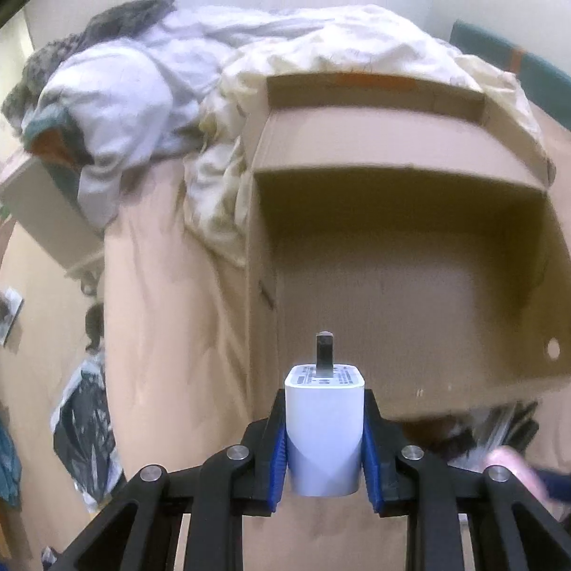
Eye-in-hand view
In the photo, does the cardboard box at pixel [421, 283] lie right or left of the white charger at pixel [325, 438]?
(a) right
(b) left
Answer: (a) right
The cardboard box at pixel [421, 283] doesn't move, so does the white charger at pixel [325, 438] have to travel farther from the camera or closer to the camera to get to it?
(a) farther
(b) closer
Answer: (a) farther
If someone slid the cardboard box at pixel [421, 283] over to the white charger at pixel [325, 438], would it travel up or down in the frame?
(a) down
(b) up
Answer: (a) down
